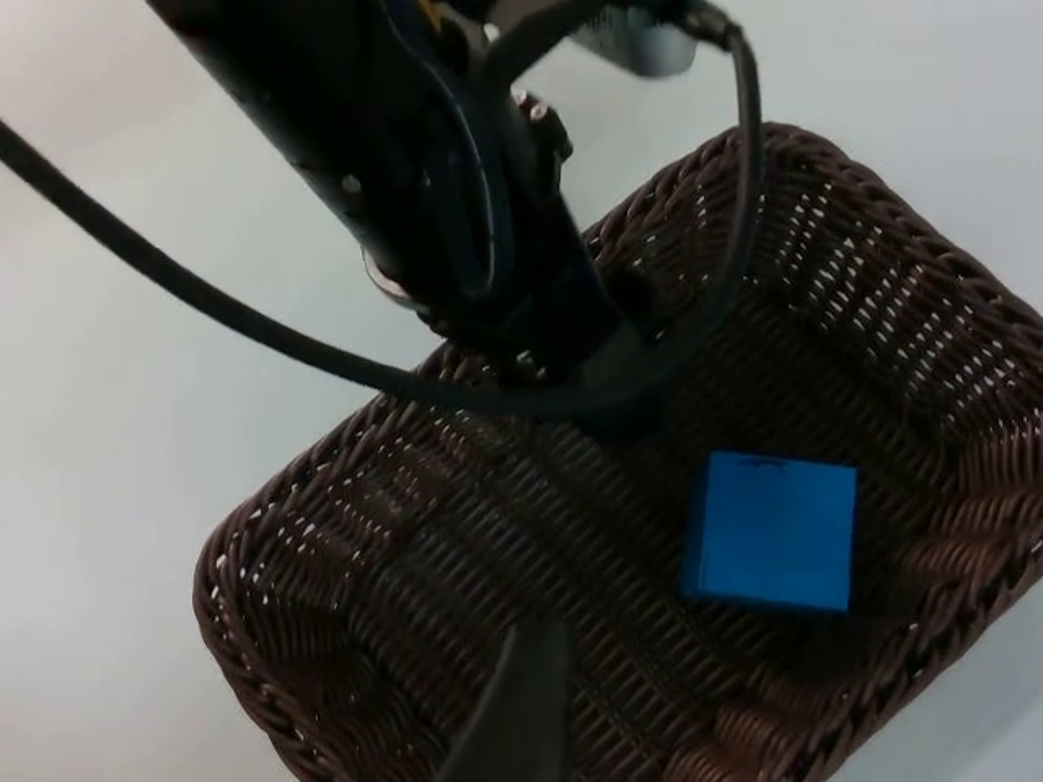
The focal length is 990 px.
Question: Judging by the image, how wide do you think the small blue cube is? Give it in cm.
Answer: 5.7 cm

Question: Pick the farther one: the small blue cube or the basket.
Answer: the basket

